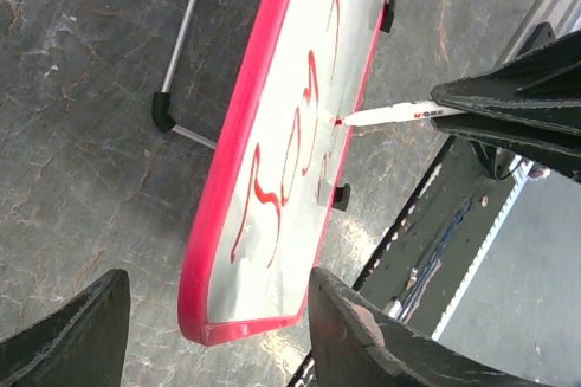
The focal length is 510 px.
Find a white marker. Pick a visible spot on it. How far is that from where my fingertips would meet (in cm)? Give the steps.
Where the fingertips would meet: pixel (216, 280), depth ~ 14.9 cm
White marker: pixel (412, 110), depth ~ 27.5 cm
Forward = object depth - fingertip depth = 27.5 - 14.9 = 12.6 cm
Right of the fingertips ~ 10.4 cm
Down from the fingertips ~ -7.5 cm
Distance = sqrt(forward**2 + right**2 + down**2) = sqrt(12.6**2 + 10.4**2 + (-7.5)**2) = 18.0 cm
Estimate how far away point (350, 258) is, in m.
0.436
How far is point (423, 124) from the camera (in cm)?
48.1
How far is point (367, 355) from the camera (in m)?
0.087
